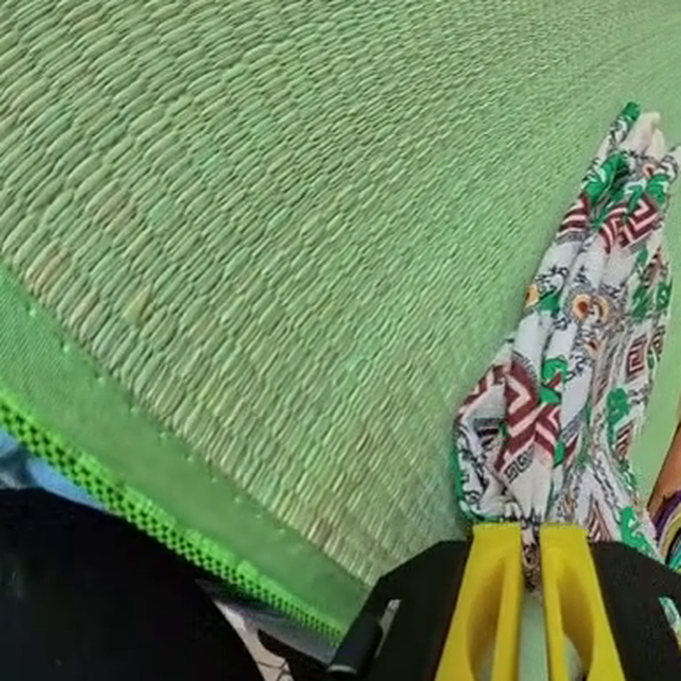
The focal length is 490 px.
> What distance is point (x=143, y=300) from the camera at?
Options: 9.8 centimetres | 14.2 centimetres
14.2 centimetres
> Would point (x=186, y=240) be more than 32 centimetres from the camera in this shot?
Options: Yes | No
No
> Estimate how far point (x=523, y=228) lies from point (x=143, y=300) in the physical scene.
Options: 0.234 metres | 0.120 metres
0.234 metres
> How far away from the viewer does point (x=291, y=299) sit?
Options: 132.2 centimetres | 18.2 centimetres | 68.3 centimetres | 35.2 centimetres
18.2 centimetres
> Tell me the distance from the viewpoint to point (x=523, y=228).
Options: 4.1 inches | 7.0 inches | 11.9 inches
11.9 inches
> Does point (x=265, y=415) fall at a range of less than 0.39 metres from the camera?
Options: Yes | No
Yes
